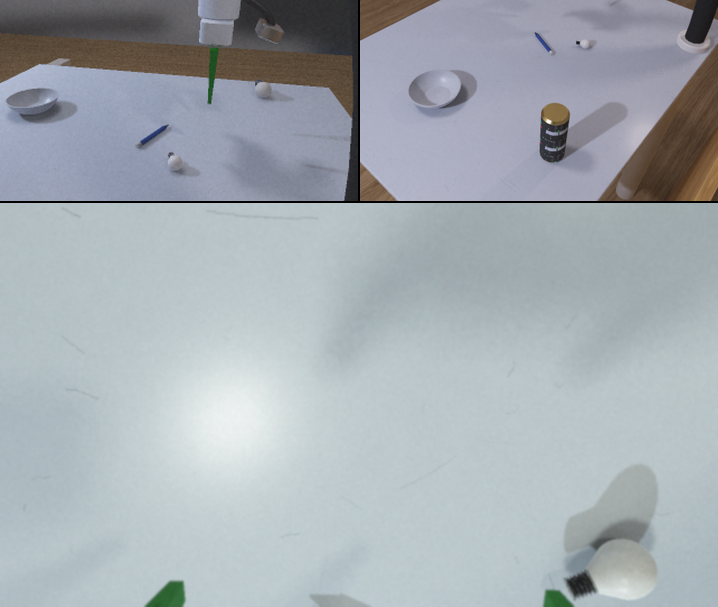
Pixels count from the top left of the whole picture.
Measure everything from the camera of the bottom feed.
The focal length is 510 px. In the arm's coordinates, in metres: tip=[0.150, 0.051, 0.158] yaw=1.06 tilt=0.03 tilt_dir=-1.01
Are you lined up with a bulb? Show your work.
Bulb: at (616, 572)
Spot straight below the gripper: (368, 448)
Gap right in the image ≈ 0.113 m
Gap up in the image ≈ -0.048 m
Image right, in the arm's axes = (cos(yaw), sin(yaw)) = (cos(1.06), sin(1.06)) = (0.489, 0.872)
Image up, in the arm's axes = (-sin(yaw), cos(yaw)) = (-0.872, 0.489)
Move = gap right × image right + gap up × image up = 0.113 × (0.489, 0.872) + (-0.048) × (-0.872, 0.489) = (0.097, 0.075) m
Target = tip + move = (0.150, 0.051) + (0.097, 0.075) = (0.247, 0.126) m
Distance to move = √(0.097² + 0.075²) = 0.123 m
Lined up (within 0.02 m)? 0.123 ≥ 0.02, so no
